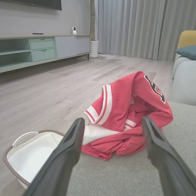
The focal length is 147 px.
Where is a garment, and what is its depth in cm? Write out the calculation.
Position in the image: (127, 114)
Edges: (84, 153), (156, 85)
Span in the image = sqrt((156 - 84)^2 + (153 - 85)^2) = 99 px
True span: about 19.3 cm
Depth = focal length * true span / span in the image = 147 * 19.3 / 99 = 28.7 cm
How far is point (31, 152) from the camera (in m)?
0.641
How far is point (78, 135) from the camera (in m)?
0.088
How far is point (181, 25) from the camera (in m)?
3.208
